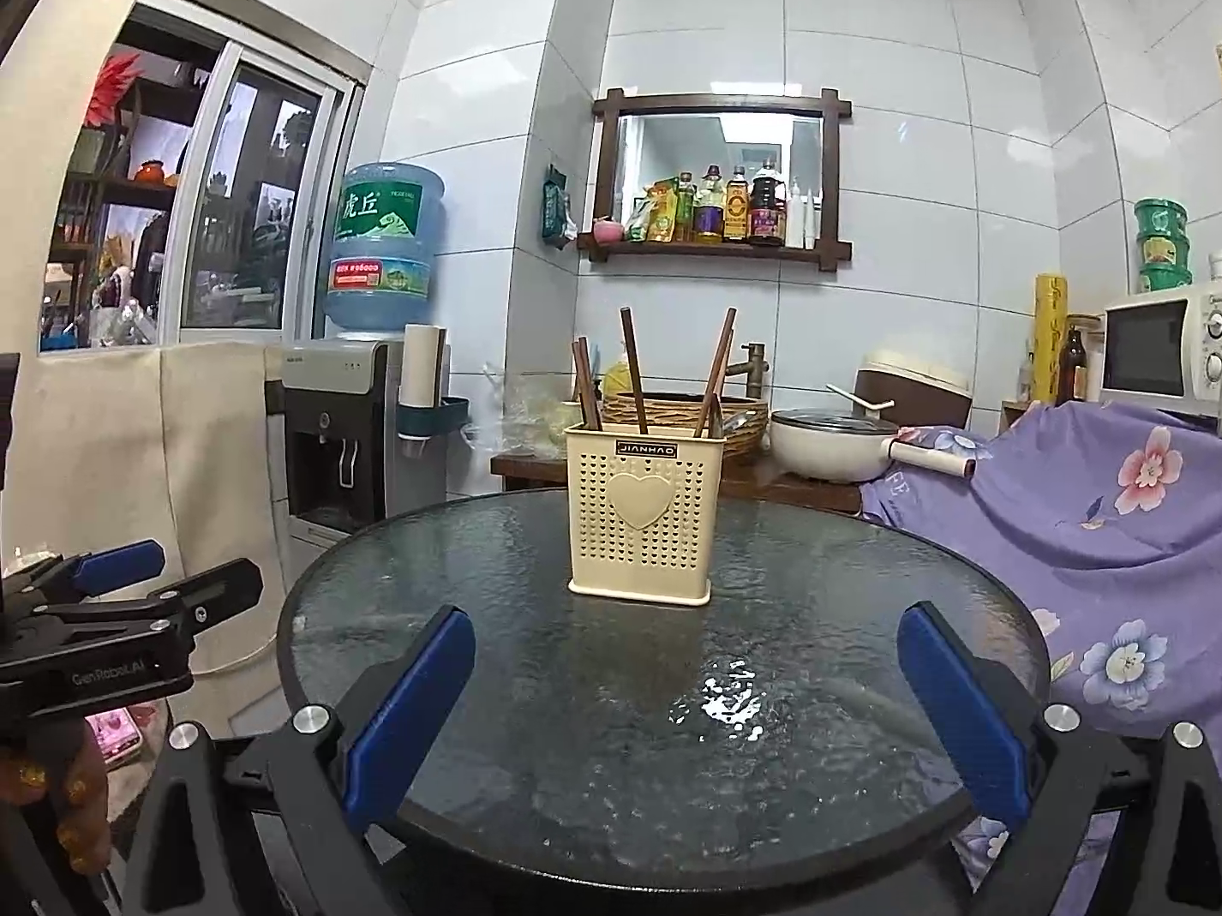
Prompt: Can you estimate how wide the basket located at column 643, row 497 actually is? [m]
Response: Just about 0.131 m.

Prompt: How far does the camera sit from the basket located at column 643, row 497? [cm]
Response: Maybe 46.3 cm.

